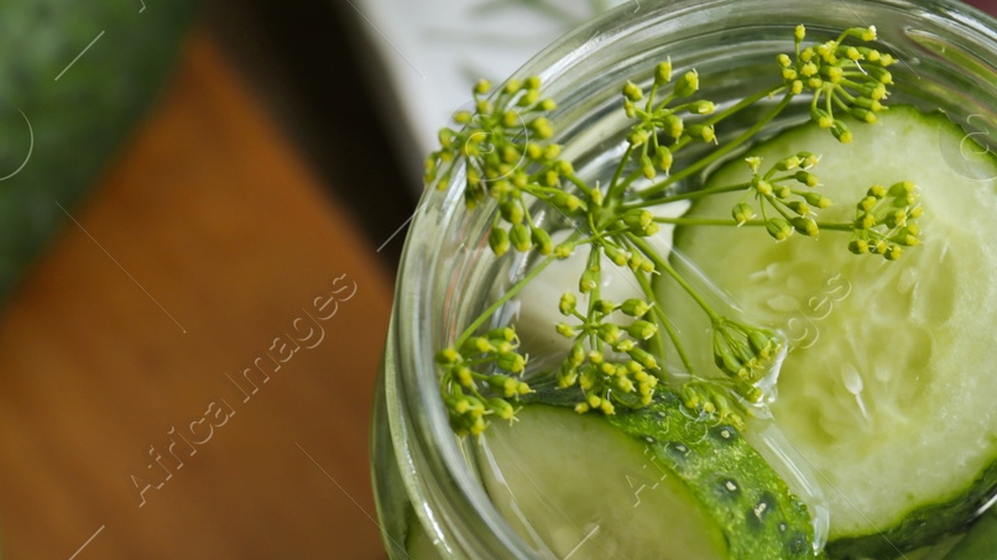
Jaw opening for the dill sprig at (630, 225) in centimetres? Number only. 3.9
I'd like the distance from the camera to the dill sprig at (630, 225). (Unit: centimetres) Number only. 26.6
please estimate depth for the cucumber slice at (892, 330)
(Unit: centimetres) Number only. 27.2
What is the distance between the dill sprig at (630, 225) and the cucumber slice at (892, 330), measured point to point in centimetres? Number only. 2.9
